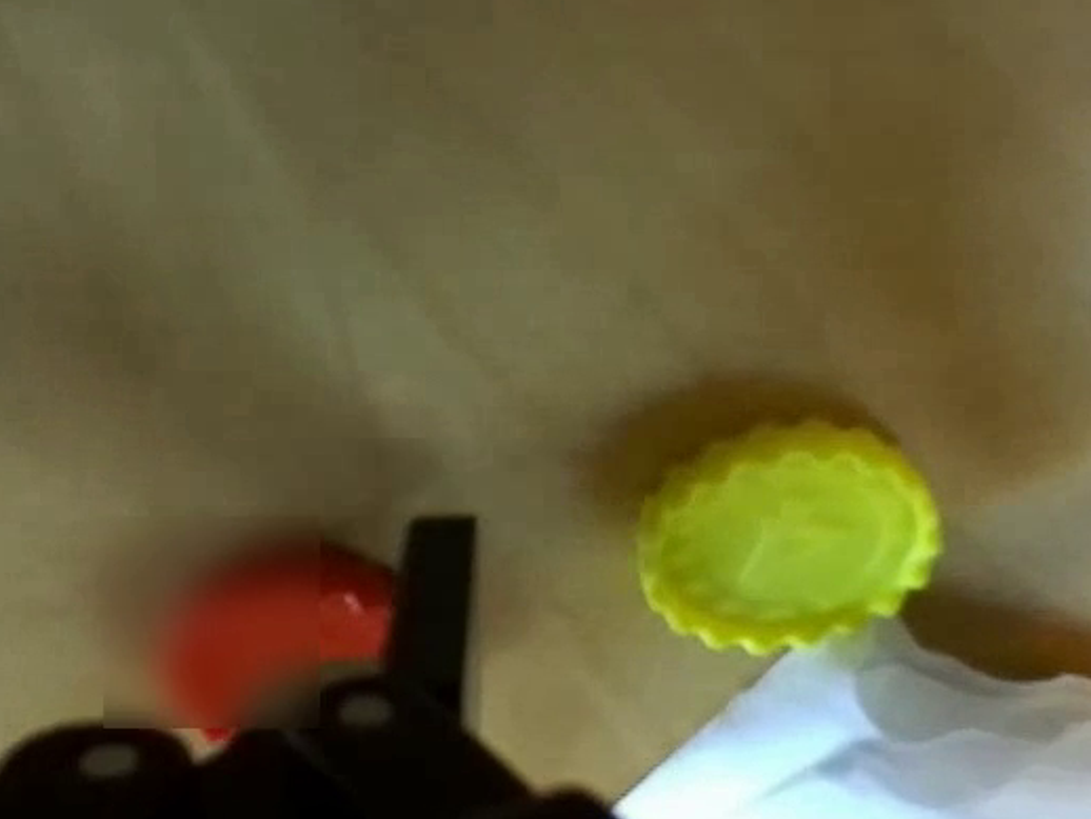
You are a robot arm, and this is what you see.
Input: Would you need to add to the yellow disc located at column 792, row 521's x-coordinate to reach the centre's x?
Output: No.
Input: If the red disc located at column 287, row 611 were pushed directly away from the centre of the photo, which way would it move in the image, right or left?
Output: Left.
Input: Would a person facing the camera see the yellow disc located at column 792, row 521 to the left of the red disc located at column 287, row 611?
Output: Yes.
